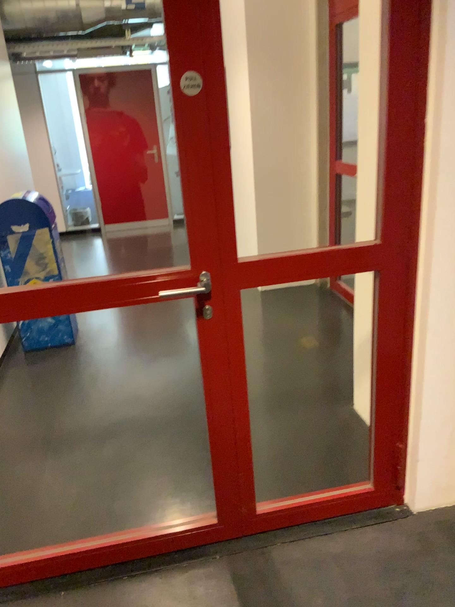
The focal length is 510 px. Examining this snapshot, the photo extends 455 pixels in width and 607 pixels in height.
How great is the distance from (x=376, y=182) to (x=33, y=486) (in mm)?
1966

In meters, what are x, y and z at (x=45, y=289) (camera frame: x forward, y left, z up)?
(1.53, 0.55, 0.02)

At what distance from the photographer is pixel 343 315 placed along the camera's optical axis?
3895mm

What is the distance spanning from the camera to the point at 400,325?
176cm

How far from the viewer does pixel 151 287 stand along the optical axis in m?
1.53

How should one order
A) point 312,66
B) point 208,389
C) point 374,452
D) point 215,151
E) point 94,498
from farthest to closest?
1. point 312,66
2. point 94,498
3. point 374,452
4. point 208,389
5. point 215,151

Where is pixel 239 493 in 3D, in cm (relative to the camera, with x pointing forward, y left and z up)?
(189, -5, -73)

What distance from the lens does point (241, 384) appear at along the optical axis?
176 cm

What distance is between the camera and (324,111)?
4.03 m

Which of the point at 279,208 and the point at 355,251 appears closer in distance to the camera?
the point at 355,251

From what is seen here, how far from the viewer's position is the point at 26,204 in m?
3.53

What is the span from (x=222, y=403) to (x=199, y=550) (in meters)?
0.61

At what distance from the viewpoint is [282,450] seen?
2402 mm

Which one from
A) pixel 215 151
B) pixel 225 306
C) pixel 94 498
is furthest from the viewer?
pixel 94 498

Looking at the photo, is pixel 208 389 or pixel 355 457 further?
pixel 355 457

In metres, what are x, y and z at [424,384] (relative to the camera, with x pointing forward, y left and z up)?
(1.82, -0.71, -0.31)

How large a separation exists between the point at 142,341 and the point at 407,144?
2.60 metres

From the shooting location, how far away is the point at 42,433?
271cm

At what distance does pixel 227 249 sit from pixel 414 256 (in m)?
0.63

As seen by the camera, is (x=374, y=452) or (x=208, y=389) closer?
(x=208, y=389)

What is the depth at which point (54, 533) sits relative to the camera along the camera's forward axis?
2035 mm

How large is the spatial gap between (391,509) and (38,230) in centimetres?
284

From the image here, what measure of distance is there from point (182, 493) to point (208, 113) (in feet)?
5.18
